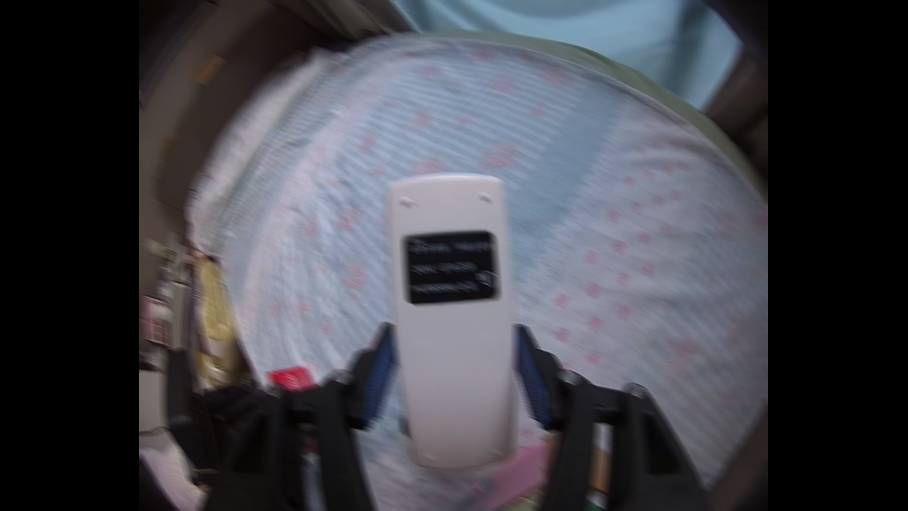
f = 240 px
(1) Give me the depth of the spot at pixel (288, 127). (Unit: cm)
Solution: 57.8 centimetres.
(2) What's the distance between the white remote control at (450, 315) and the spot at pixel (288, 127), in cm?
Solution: 89.1 centimetres.
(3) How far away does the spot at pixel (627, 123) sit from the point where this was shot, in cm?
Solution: 25.3 centimetres.
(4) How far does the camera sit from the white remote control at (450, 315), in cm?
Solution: 9.8 centimetres.
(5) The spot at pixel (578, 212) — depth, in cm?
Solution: 27.3 centimetres.
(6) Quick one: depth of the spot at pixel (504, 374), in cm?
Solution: 9.8 centimetres.
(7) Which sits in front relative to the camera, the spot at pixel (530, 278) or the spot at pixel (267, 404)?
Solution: The spot at pixel (267, 404).
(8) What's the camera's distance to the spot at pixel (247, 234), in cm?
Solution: 53.6 centimetres.
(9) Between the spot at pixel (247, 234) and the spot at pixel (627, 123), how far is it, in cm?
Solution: 95.7 centimetres.
